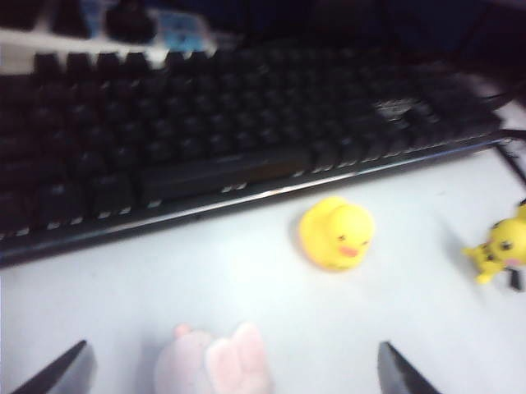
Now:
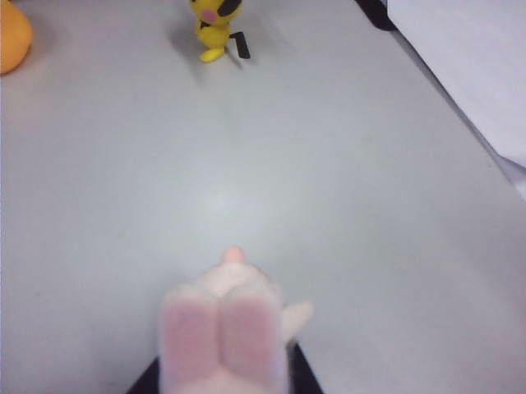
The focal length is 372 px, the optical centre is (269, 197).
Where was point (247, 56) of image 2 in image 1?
[517, 288]
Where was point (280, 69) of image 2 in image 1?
out of view
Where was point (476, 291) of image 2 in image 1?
out of view
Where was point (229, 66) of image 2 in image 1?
[498, 290]
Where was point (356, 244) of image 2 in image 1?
out of view
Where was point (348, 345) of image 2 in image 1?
out of view
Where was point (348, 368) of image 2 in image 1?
out of view
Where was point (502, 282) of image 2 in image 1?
out of view
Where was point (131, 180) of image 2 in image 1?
out of view
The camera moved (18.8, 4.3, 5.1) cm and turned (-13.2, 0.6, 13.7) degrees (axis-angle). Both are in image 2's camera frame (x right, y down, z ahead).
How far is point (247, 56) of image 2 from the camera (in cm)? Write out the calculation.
In image 1: (517, 288)
Lens distortion: small
With the camera's turn undone = (517, 288) rotated by (13.2, -0.6, -13.7) degrees = (513, 142)
Shift in x = 513 - 247 = 266 px
Pixels from centre = 513 - 269 = 244 px
Depth = (focal length * move right - pixels from centre * move ahead) / shift = (372 * 18.8 - 244 * 5.1) / 266 = (6993.6 - 1244.4) / 266 = 5749.2 / 266 = 21.6 cm
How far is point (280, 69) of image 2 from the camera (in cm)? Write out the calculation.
In image 1: out of view, so can't triangulate
Depth by eye ~ 22.7 cm
